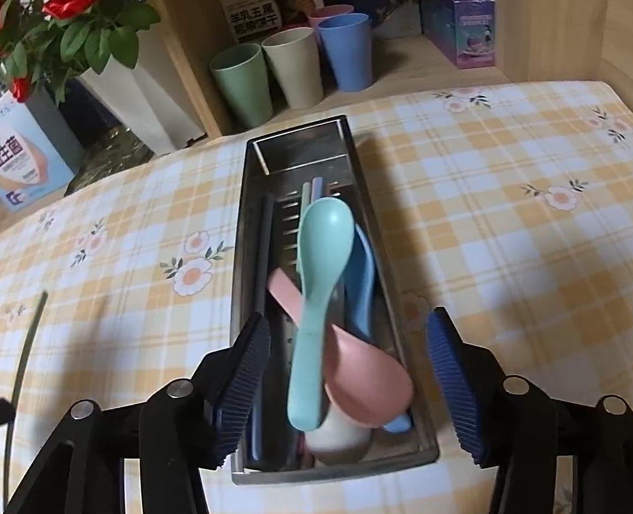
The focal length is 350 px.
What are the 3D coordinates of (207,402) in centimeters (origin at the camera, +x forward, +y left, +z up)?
(7.6, 2.6, -3.5)

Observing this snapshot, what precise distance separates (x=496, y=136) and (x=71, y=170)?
698mm

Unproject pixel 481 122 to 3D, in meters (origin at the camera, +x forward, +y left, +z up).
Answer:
(0.317, -0.171, 0.140)

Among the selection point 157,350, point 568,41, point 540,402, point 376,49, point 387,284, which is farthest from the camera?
point 376,49

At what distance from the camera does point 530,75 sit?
34.2 cm

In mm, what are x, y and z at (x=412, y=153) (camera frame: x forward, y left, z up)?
(310, -90, 97)

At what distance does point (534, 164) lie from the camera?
265mm

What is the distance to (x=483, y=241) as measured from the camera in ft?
0.767

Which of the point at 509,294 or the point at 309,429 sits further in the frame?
the point at 509,294

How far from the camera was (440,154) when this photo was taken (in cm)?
30.0

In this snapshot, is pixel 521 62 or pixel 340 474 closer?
pixel 340 474

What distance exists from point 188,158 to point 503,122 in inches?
14.39

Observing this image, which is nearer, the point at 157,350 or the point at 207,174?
the point at 157,350

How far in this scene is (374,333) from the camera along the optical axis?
19.2 cm

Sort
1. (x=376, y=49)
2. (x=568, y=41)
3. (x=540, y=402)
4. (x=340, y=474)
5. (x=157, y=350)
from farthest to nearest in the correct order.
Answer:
(x=376, y=49), (x=568, y=41), (x=157, y=350), (x=340, y=474), (x=540, y=402)

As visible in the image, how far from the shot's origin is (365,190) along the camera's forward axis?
235mm

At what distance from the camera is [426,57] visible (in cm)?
48.4

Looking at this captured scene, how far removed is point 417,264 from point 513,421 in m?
0.180

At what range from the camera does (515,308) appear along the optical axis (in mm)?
197

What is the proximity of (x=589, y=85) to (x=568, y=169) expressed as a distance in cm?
20.1

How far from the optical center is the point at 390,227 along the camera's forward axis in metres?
0.263

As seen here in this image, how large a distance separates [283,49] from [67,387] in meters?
0.437

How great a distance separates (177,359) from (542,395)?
0.236 m
